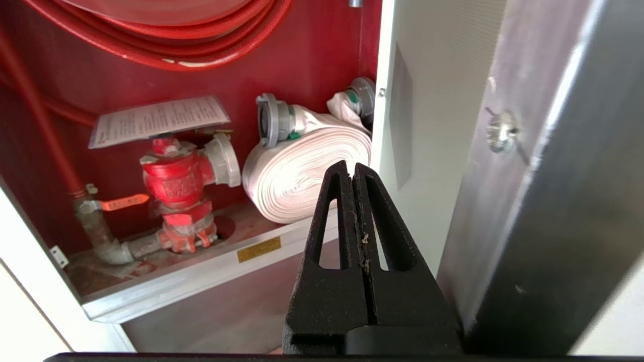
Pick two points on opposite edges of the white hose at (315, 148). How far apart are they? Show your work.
Real span ≈ 29.9 cm
Edges: (254, 203), (354, 113)
Span in pixels = sqrt((354 - 254)^2 + (203 - 113)^2) = 135 px
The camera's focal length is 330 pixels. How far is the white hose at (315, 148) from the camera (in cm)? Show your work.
Distance from the camera = focal length * real span / span in pixels = 330 * 29.9 / 135 = 73.1 cm
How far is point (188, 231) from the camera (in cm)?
64.9
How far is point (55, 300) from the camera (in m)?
0.529
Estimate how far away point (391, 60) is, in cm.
60.9
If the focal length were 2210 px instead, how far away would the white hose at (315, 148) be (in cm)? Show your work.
Distance from the camera = focal length * real span / span in pixels = 2210 * 29.9 / 135 = 489.5 cm
